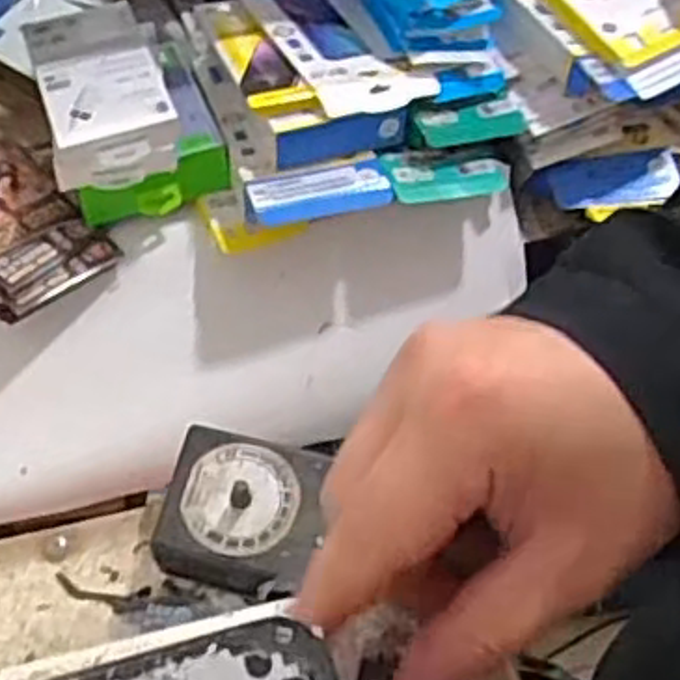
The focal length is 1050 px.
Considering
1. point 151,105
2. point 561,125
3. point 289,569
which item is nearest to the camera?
point 289,569

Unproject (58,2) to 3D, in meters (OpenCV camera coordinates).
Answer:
(-0.311, -0.373, 1.121)

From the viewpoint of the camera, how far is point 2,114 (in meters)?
1.08

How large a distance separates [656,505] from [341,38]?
76.6cm

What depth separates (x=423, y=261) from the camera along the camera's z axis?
3.292 feet

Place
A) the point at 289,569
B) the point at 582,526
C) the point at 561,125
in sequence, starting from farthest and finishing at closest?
the point at 561,125, the point at 289,569, the point at 582,526

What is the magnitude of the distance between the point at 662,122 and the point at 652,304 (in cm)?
79.8

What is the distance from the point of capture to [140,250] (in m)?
0.95

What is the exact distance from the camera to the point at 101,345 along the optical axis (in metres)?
0.93

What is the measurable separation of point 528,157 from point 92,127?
405 millimetres

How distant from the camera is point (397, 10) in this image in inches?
36.79

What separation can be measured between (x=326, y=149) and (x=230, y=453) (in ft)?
1.93

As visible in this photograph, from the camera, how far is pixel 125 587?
15.18 inches

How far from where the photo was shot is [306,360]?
37.86 inches

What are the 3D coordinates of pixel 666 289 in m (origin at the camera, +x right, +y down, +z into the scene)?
(0.087, -0.014, 0.286)

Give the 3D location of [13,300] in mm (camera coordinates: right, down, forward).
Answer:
(-277, -33, 878)

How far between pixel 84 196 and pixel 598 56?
480 millimetres

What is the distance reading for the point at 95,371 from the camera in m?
0.93

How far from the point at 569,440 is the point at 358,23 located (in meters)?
0.78

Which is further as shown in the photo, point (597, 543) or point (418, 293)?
point (418, 293)

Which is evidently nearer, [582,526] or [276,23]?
[582,526]

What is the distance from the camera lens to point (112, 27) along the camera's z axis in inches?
37.85

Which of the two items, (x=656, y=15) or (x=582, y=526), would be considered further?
(x=656, y=15)
